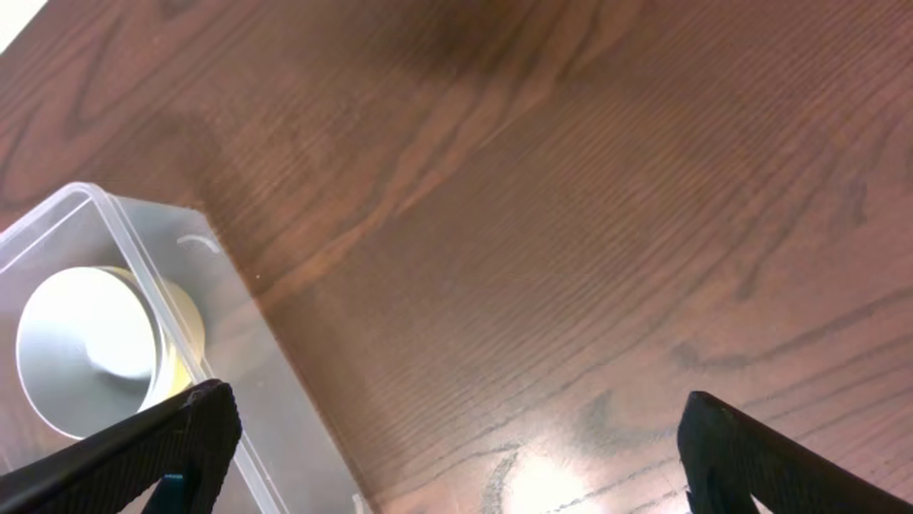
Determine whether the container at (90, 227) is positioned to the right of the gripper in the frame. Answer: No.
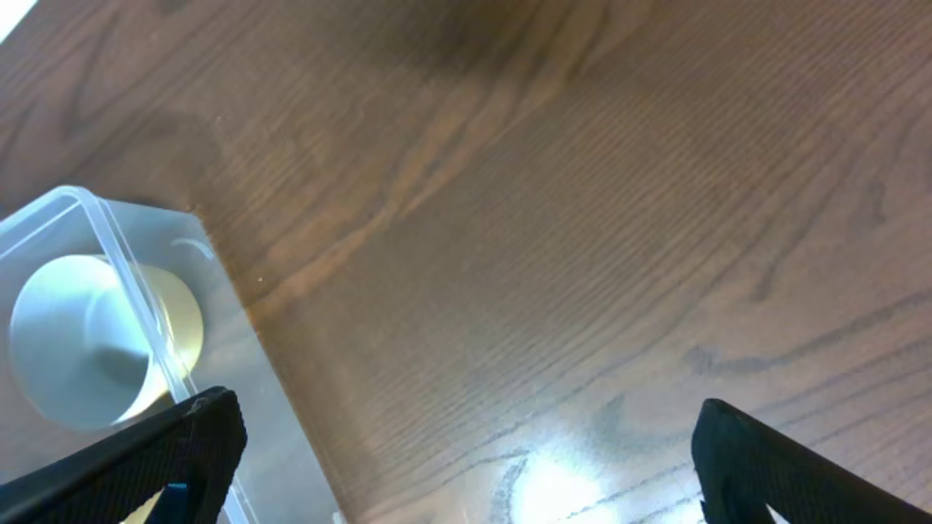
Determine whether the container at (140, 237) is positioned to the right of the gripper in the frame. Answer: No.
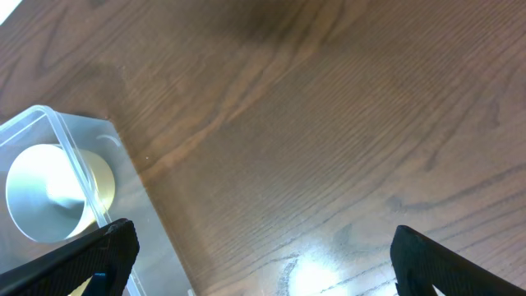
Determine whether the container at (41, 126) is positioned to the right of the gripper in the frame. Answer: No.
